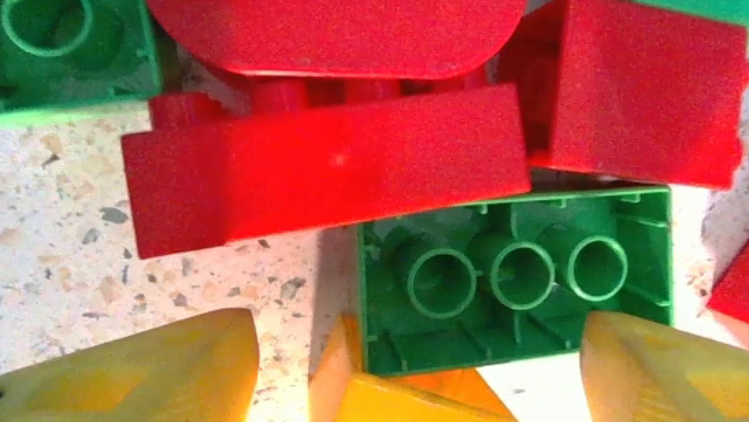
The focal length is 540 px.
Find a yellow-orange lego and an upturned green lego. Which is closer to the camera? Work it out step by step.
Yellow-orange lego: at (404, 418), depth ≈ 8.8 cm
Upturned green lego: at (514, 282), depth ≈ 10.9 cm
Compare the depths: 8.8 < 10.9
Closer: yellow-orange lego
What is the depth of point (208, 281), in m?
0.110
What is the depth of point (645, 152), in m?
0.096
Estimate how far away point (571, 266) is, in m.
0.104
